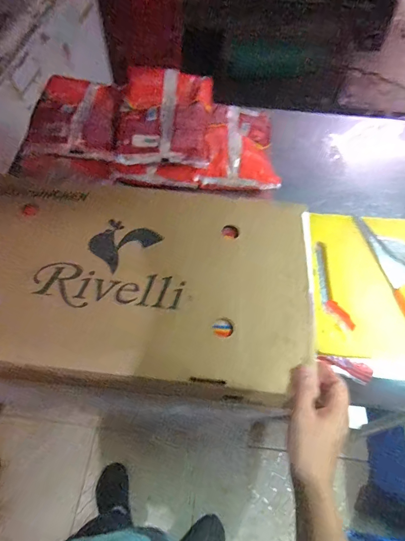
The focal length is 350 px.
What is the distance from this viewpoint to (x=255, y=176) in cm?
75.2

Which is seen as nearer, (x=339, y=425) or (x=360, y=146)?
(x=339, y=425)

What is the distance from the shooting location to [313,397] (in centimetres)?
43.8

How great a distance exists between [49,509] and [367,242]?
4.865ft

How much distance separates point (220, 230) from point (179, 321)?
16.8 centimetres

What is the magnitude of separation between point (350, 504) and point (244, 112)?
1389mm

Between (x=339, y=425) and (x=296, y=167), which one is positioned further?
(x=296, y=167)

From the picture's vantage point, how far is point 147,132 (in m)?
0.699

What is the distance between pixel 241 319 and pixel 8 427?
1279 millimetres

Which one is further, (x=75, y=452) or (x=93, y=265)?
(x=75, y=452)

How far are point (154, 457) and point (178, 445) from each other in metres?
0.097

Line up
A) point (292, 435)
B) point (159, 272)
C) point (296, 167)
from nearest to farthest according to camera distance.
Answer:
point (292, 435) → point (159, 272) → point (296, 167)

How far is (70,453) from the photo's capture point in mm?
1428

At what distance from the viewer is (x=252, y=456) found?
4.391 feet

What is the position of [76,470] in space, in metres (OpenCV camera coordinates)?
(-0.504, 0.800, 1.418)

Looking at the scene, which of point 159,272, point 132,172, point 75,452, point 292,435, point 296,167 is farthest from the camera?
point 75,452

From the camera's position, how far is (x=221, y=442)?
1362 mm

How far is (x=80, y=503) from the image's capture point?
50.18 inches

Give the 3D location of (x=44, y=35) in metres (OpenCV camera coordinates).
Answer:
(-0.583, -0.866, 1.305)

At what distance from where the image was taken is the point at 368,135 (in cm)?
96.8

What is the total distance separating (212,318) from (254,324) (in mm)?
59

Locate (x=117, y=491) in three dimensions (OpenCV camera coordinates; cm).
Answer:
(-30.7, 79.6, 127.8)

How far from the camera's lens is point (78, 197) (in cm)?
60.9
